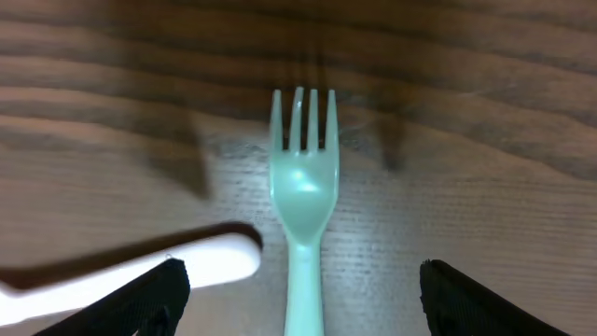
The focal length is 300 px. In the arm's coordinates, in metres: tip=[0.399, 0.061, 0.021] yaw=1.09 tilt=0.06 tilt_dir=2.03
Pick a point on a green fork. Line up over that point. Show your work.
Green fork: pixel (303, 200)
Spot straight below the gripper: (296, 229)
Offset right in the picture ≈ 0.002 m
Offset up in the picture ≈ 0.013 m
Picture right, in the arm's axes = (cos(yaw), sin(yaw)) = (cos(1.09), sin(1.09)) = (0.462, 0.887)
Picture up, in the arm's axes = (-sin(yaw), cos(yaw)) = (-0.887, 0.462)
Move = offset right · picture right + offset up · picture up = 0.002 · (0.462, 0.887) + 0.013 · (-0.887, 0.462) = (-0.011, 0.008) m
Goal = tip + move = (0.399, 0.061) + (-0.011, 0.008) = (0.388, 0.069) m
Length of the move = √((-0.011)² + 0.008²) = 0.014 m
Lined up already (within 0.02 m)? 0.014 < 0.02, so yes
